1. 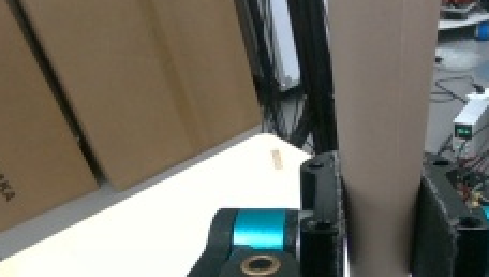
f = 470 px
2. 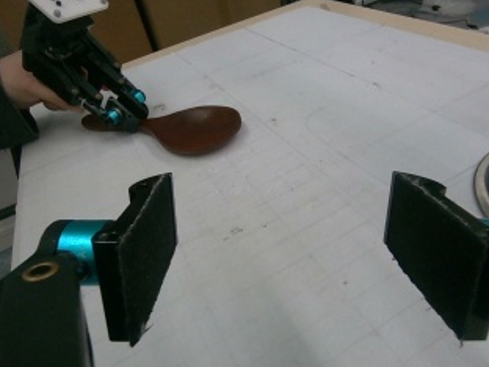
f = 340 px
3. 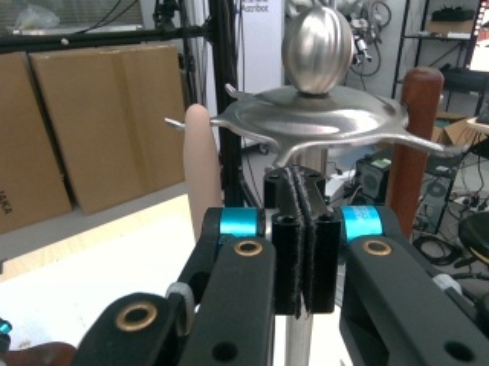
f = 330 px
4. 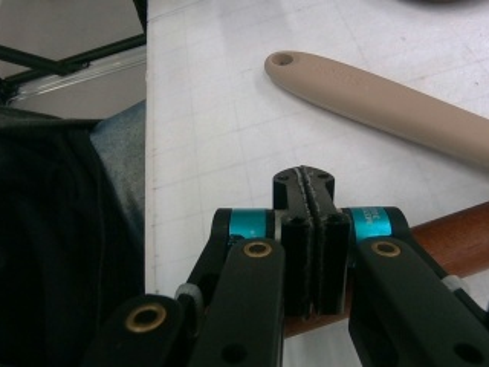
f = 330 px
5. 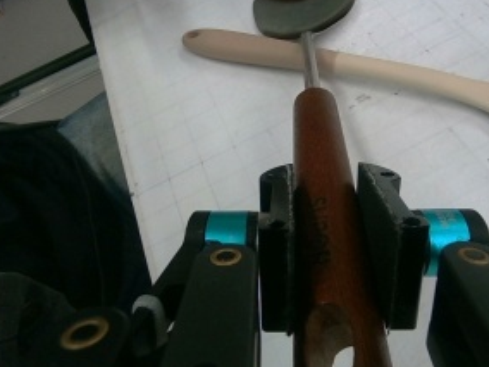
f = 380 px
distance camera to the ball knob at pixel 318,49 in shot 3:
0.5 feet
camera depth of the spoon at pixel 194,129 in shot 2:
1.1 feet
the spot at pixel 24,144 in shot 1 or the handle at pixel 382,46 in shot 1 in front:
the handle at pixel 382,46 in shot 1
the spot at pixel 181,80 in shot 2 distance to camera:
1.5 feet
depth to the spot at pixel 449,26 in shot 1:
8.4 feet
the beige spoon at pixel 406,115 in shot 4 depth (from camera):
0.4 feet
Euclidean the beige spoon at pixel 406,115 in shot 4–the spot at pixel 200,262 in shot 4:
0.3 feet
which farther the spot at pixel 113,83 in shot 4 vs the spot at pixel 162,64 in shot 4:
the spot at pixel 113,83 in shot 4
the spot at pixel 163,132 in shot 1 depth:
6.8 feet
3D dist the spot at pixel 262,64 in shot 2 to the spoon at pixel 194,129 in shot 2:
0.6 feet
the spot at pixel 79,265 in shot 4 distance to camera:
0.7 feet
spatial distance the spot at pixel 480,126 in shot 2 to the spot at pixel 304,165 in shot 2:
0.5 feet
